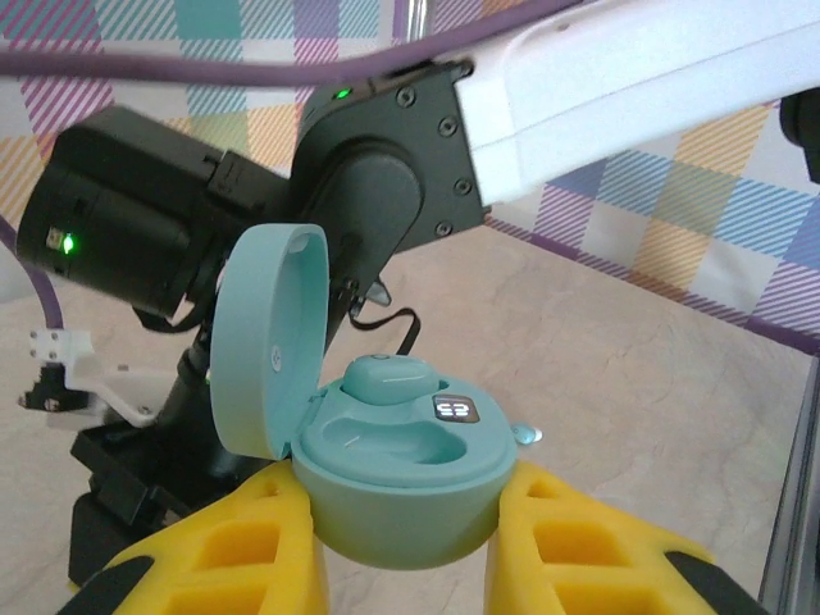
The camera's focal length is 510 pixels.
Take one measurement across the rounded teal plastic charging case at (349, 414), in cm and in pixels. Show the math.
Actual size ≈ 5.4 cm
Edge pixels: (220, 286), (480, 543)
Apparent size = √((480 - 220)² + (543 - 286)²) = 366 px
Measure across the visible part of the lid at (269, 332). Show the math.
Actual size ≈ 3.6 cm
Edge pixels: (257, 456), (280, 224)
Apparent size = √((280 - 257)² + (456 - 224)²) = 233 px
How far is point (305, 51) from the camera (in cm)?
73.8
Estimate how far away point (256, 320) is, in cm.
6.8
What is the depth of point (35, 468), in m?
0.377
